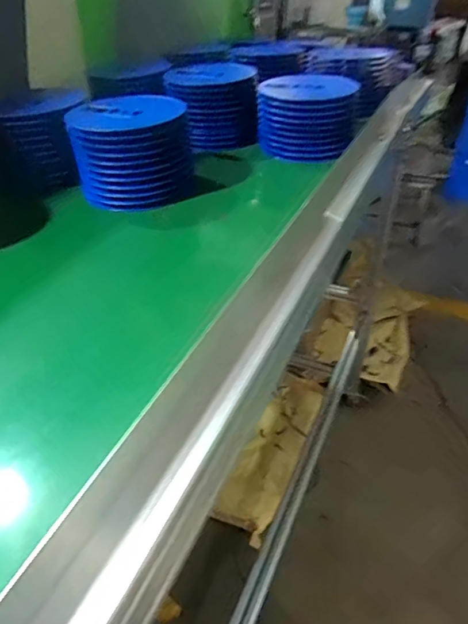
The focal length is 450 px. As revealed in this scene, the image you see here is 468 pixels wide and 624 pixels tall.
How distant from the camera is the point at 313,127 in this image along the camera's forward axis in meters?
0.794

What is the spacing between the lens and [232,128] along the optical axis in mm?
852

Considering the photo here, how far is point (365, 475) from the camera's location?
168.2 cm

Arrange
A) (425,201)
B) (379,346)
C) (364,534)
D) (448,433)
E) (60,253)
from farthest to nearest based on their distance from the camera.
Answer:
(425,201) → (379,346) → (448,433) → (364,534) → (60,253)

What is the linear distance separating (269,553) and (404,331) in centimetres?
160.9

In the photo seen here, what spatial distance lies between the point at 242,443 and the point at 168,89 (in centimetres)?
128.3

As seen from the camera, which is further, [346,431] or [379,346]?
[379,346]

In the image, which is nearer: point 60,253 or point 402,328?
point 60,253

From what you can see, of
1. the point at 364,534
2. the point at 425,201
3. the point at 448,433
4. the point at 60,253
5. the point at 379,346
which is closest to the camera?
the point at 60,253

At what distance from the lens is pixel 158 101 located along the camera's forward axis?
0.688 metres

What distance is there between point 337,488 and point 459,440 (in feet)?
1.685

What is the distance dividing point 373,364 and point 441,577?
31.75 inches

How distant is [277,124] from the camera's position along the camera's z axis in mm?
807

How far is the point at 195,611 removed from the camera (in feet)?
4.158

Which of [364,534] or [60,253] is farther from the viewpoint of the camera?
[364,534]

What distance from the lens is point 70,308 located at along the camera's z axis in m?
0.750

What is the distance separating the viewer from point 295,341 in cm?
51.0

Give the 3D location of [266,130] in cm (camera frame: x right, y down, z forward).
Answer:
(5.9, -32.9, 82.1)

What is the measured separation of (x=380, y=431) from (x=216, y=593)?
84.5 cm

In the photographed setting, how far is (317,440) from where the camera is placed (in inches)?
42.15

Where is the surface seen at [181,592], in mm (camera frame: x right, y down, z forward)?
(-148, 787, 1275)

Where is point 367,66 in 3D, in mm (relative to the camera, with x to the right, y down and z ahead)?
(284, -521, 965)

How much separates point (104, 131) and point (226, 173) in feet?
0.903
